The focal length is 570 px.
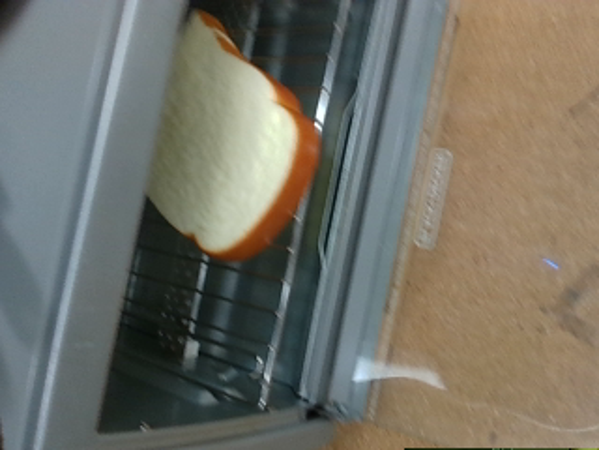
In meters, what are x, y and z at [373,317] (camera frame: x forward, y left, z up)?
(0.352, -0.039, -0.058)

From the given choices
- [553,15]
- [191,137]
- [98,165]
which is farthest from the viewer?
[553,15]

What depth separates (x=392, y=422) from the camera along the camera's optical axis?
40.7 cm

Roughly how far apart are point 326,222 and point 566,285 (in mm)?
153

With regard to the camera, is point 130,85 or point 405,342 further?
point 405,342

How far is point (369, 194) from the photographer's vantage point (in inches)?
14.08

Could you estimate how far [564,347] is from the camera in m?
0.352

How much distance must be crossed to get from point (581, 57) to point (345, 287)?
211 mm

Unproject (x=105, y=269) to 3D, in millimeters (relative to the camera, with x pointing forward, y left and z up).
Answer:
(240, 85, -19)

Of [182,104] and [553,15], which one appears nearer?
[182,104]

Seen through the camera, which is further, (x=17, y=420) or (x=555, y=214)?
(x=555, y=214)

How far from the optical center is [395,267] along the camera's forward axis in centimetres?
35.2

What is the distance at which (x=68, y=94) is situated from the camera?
0.244 metres

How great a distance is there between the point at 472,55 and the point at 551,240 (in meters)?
0.142

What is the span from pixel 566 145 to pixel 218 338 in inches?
10.24

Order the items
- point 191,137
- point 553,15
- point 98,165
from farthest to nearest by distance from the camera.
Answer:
point 553,15
point 191,137
point 98,165

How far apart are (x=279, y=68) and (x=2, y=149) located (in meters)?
0.192

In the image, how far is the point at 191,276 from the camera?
407 millimetres

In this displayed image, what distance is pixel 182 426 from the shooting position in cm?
27.5

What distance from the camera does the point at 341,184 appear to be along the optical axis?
354mm

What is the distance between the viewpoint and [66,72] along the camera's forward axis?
24.7 centimetres

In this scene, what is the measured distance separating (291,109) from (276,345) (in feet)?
0.421

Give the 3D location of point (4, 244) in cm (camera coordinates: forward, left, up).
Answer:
(25.8, 13.6, -0.9)
